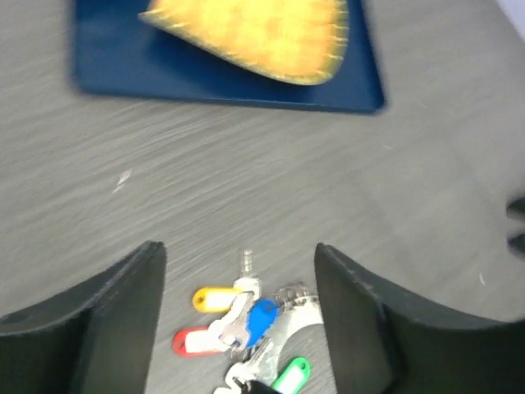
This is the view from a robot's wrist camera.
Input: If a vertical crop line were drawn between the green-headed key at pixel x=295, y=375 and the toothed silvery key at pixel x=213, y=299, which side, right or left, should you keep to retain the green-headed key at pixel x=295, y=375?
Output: right
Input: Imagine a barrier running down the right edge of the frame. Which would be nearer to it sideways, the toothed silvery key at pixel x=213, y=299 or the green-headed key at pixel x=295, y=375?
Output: the green-headed key
